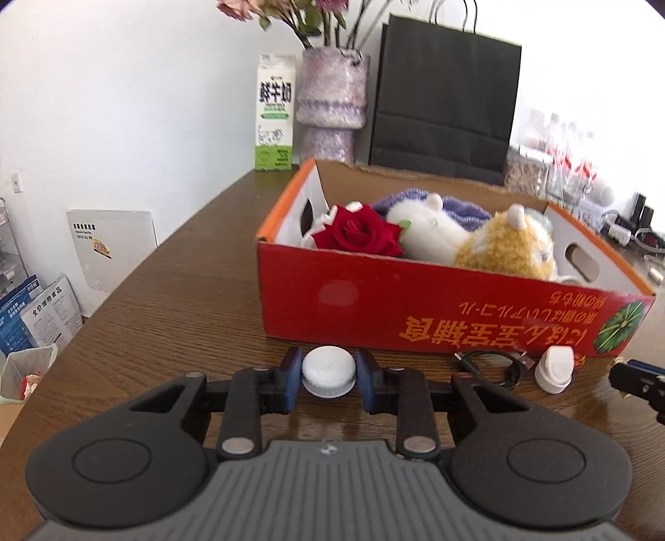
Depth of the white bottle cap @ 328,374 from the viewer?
Estimated at 13.0 cm.
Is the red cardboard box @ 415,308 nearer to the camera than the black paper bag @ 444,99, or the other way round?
The red cardboard box, by the look of it.
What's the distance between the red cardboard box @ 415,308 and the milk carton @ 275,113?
The distance is about 49.8 cm.
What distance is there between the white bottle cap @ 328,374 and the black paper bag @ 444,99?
That's roughly 53.0 cm.
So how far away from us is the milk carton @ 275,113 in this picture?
Approximately 51.9 cm.
